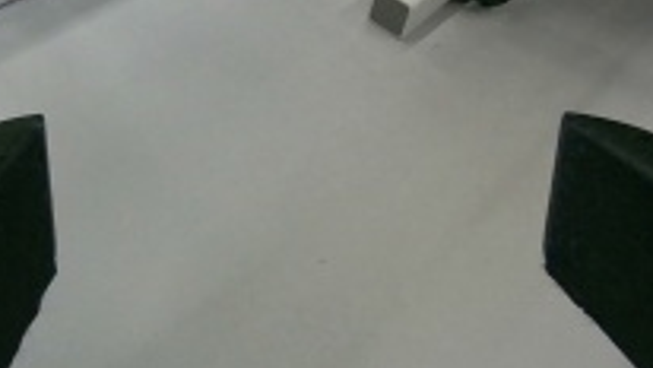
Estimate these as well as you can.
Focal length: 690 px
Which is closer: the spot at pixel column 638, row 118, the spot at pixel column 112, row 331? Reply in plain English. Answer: The spot at pixel column 638, row 118 and the spot at pixel column 112, row 331 differ in depth, and the closer of them is the spot at pixel column 112, row 331.
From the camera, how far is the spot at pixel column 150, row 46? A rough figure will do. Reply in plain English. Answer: The depth of the spot at pixel column 150, row 46 is 27 cm.
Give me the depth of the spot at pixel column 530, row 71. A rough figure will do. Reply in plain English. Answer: The depth at the spot at pixel column 530, row 71 is 31 cm.
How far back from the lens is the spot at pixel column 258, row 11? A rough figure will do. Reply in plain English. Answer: The distance from the camera to the spot at pixel column 258, row 11 comes out to 29 cm.
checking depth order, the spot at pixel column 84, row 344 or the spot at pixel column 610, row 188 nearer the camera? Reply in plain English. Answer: Of the spot at pixel column 84, row 344 and the spot at pixel column 610, row 188, the one in front from the camera's view is the spot at pixel column 610, row 188.
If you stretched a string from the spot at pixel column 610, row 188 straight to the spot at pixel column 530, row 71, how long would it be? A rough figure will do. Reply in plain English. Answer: The straight-line distance between the spot at pixel column 610, row 188 and the spot at pixel column 530, row 71 is 23 cm.
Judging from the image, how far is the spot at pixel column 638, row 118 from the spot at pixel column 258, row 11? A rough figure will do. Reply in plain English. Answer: The segment joining the spot at pixel column 638, row 118 and the spot at pixel column 258, row 11 has a length of 17 cm.
